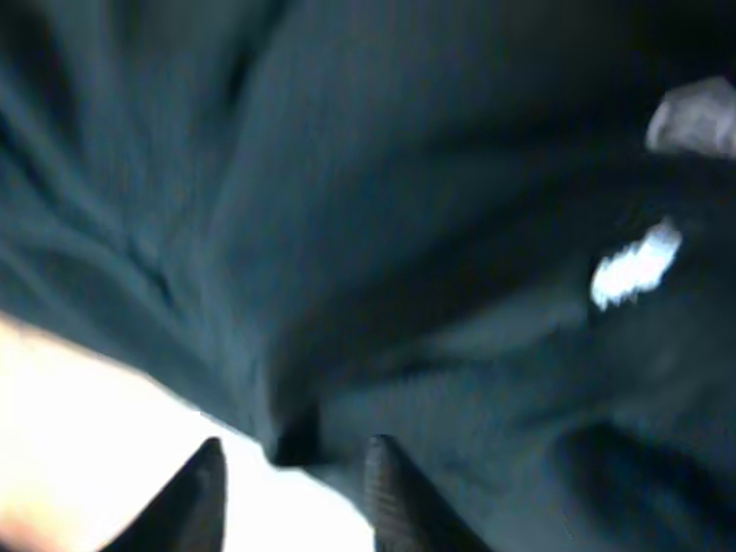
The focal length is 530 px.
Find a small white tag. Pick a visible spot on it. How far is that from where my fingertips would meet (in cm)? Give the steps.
Where the fingertips would meet: at (297, 478), depth ~ 9.5 cm
Small white tag: at (635, 263), depth ~ 13.7 cm
Forward = object depth - fingertip depth = 13.7 - 9.5 = 4.2 cm
Right of the fingertips ~ 8.9 cm
Down from the fingertips ~ -4.1 cm
Straight-line distance = sqrt(forward**2 + right**2 + down**2) = sqrt(4.2**2 + 8.9**2 + (-4.1)**2) = 10.7 cm
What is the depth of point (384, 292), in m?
0.167
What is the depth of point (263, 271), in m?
0.181
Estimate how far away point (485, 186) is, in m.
0.148
